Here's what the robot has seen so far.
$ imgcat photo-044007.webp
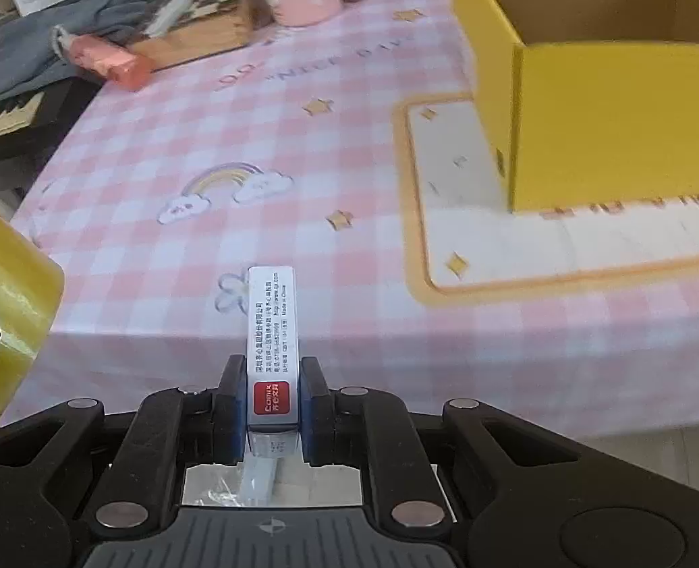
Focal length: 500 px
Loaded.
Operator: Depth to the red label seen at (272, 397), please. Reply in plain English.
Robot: Relative to the camera, the red label seen at (272, 397) sits at a depth of 0.119 m.
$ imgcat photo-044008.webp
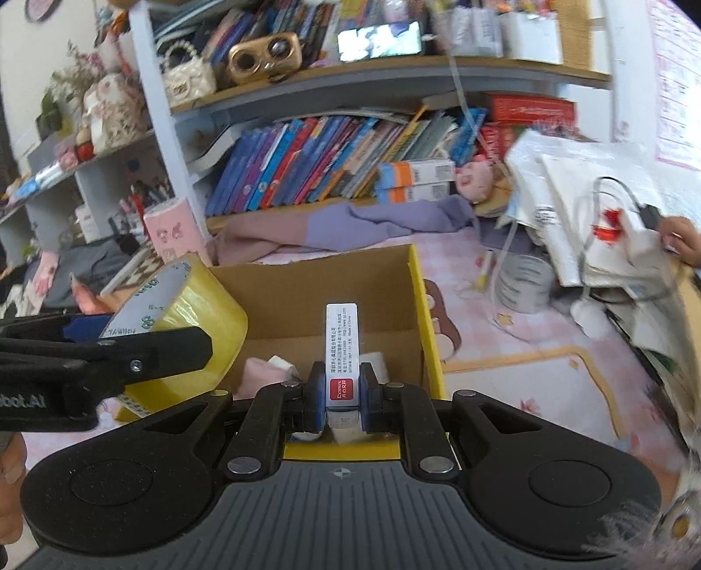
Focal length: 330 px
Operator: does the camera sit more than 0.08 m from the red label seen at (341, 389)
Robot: Yes
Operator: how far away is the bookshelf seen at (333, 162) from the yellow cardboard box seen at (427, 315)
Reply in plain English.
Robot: Measured in 3D, the distance from the yellow cardboard box seen at (427, 315) to the bookshelf seen at (333, 162) is 0.504 m.
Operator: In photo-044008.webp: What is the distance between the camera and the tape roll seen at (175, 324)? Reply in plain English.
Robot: The tape roll seen at (175, 324) is at a depth of 0.130 m.
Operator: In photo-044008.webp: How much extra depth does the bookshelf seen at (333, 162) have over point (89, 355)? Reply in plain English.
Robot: Depth-wise, the bookshelf seen at (333, 162) exceeds point (89, 355) by 0.557 m.
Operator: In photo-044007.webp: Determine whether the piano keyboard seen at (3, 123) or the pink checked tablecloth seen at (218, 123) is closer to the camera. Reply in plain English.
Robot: In the depth comparison of the piano keyboard seen at (3, 123) and the pink checked tablecloth seen at (218, 123), the closer one is the pink checked tablecloth.
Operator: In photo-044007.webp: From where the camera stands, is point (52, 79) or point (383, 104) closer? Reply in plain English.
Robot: Measured from the camera, the closer of point (52, 79) and point (383, 104) is point (383, 104).
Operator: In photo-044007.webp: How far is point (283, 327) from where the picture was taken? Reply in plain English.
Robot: Point (283, 327) appears at a camera distance of 0.131 m.
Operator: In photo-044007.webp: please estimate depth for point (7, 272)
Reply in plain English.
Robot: The distance between the lens and point (7, 272) is 0.115 m.
